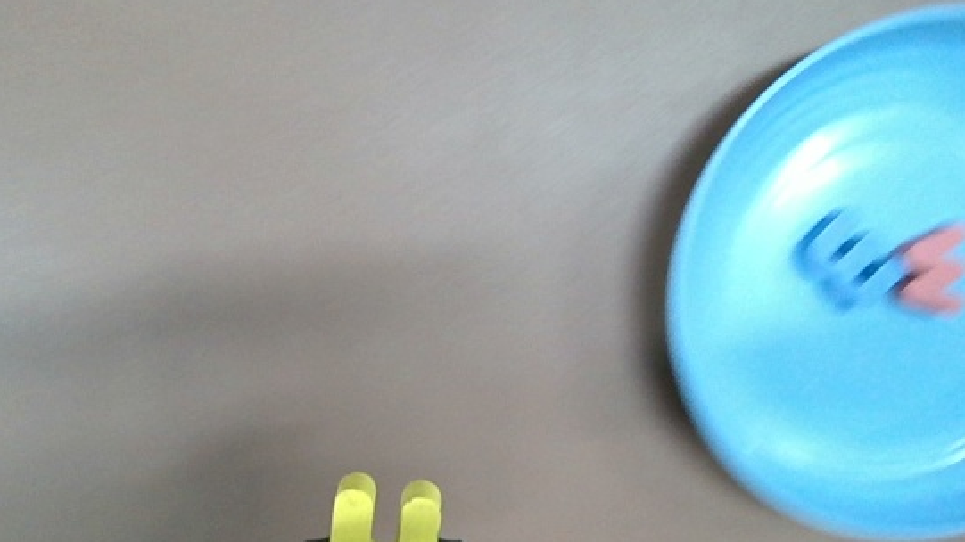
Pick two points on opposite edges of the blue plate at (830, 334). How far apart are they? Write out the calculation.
Real size ≈ 18.3 cm
Edges: (831, 43), (831, 530)
Size in pixels = 530 − 43 = 487 px
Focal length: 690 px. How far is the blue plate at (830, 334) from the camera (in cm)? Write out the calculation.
Depth = focal length × real size / size in pixels = 690 × 18.3 / 487 = 25.9 cm
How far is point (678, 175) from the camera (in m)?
0.270
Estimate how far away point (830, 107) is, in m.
0.261
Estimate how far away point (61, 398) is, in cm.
27.8
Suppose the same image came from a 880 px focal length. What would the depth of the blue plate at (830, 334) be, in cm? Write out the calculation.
Depth = focal length × real size / size in pixels = 880 × 18.3 / 487 = 33.1 cm
